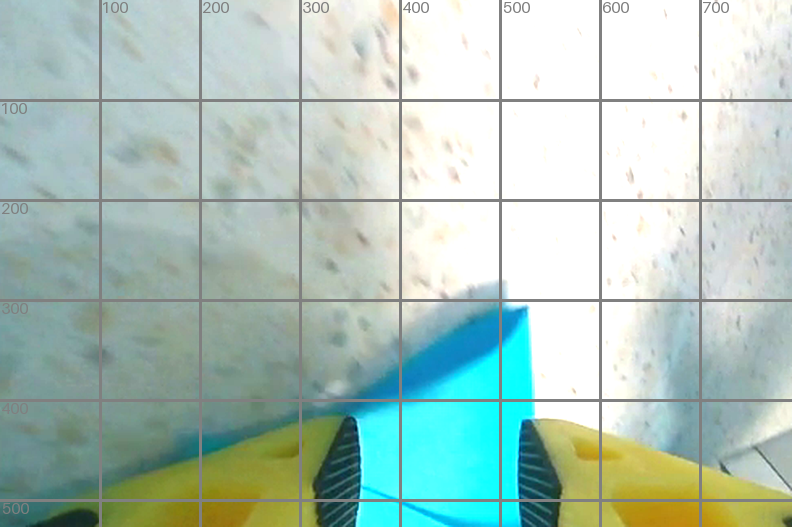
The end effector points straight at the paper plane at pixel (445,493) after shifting 0cm right and 3cm down.
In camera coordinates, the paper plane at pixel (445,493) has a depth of 12cm.
